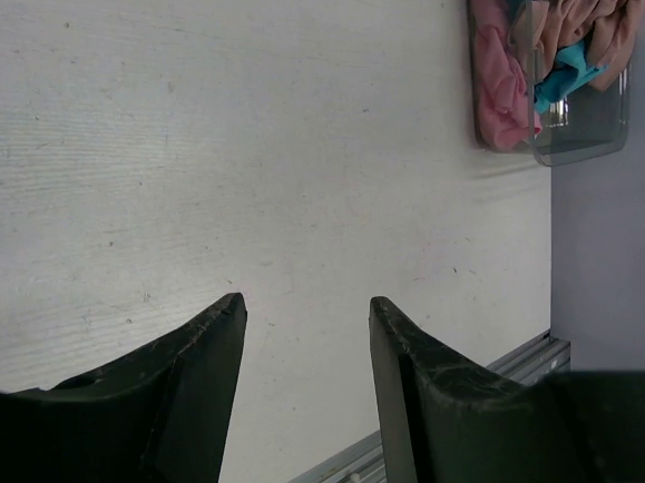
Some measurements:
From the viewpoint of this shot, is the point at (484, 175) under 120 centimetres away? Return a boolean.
True
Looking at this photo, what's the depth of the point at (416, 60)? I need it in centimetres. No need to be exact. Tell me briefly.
The distance between the lens and the point at (416, 60) is 48 centimetres.
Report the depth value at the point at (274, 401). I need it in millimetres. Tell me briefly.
The camera is separated from the point at (274, 401) by 384 millimetres.
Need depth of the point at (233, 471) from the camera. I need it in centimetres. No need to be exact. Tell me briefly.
From the lens, the point at (233, 471) is about 36 centimetres away.
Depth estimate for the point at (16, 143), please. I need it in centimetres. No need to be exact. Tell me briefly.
From the viewpoint of this photo, the point at (16, 143) is 26 centimetres away.
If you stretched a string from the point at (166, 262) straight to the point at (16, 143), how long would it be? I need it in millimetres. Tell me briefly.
distance from the point at (166, 262) to the point at (16, 143) is roughly 116 millimetres
